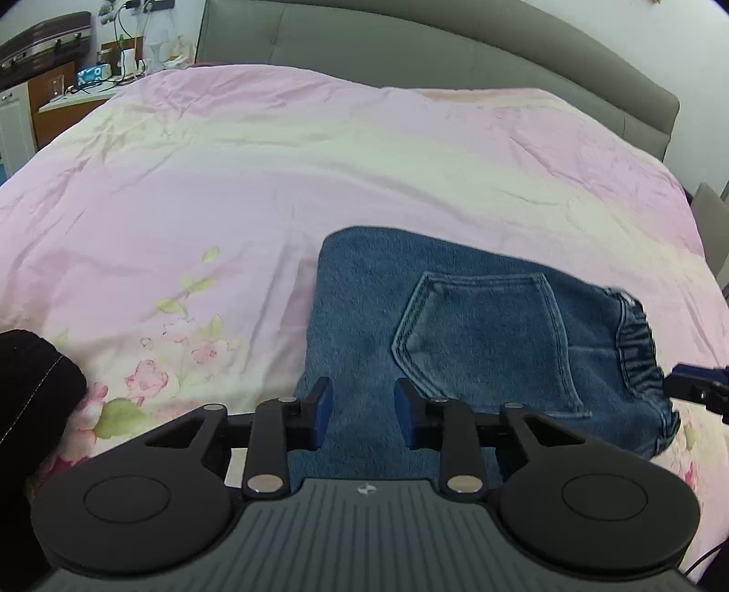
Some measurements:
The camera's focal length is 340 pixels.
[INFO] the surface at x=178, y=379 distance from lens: 0.204 m
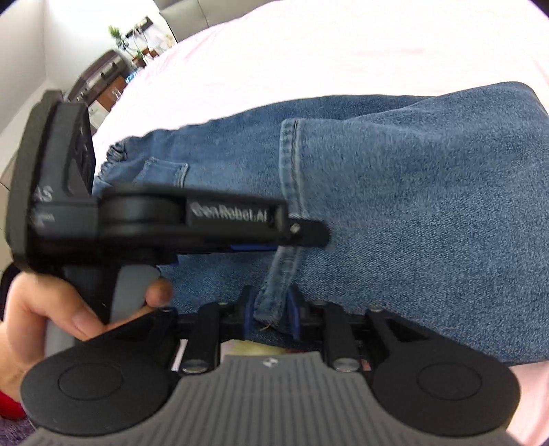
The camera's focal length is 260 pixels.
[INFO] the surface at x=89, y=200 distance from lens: 0.079 m
